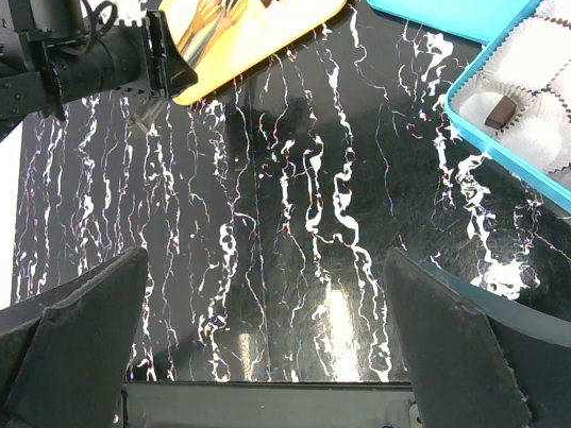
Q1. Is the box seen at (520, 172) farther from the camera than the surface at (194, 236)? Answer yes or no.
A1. No.

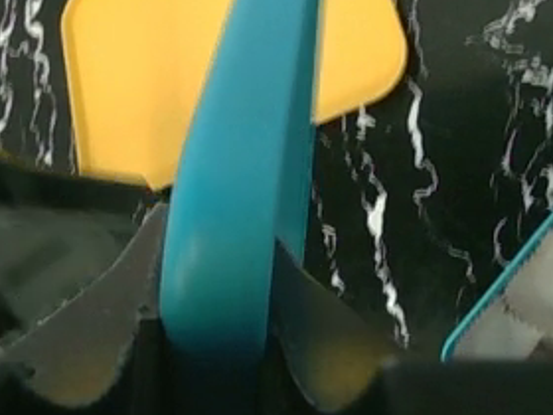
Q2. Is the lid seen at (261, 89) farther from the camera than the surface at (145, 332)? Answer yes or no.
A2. Yes.

